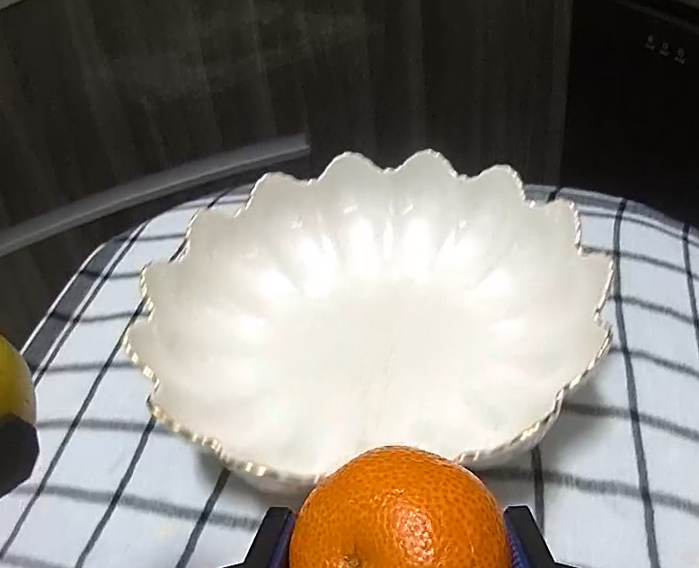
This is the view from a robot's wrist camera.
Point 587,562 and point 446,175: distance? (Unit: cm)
28.4 cm.
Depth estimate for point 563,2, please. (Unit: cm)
70.2 cm.
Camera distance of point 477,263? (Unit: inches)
15.2 in.
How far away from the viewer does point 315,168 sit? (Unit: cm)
80.8 cm.
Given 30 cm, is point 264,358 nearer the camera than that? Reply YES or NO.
NO.
